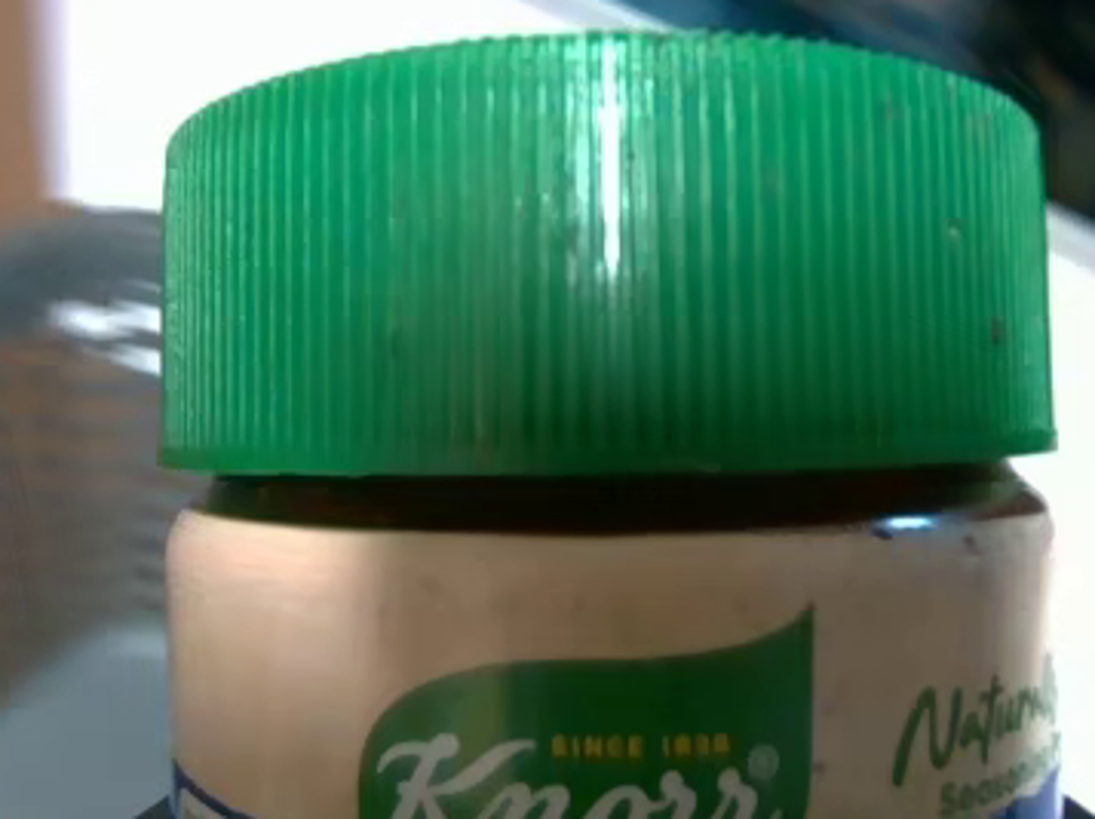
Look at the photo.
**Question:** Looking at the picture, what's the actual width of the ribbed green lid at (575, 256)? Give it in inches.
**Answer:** 1.0 inches

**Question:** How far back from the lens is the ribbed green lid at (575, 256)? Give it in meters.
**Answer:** 0.059 meters

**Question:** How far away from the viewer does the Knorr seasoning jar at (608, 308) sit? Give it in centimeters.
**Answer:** 5.9 centimeters

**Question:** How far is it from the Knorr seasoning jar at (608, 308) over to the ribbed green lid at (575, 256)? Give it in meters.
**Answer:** 0.004 meters

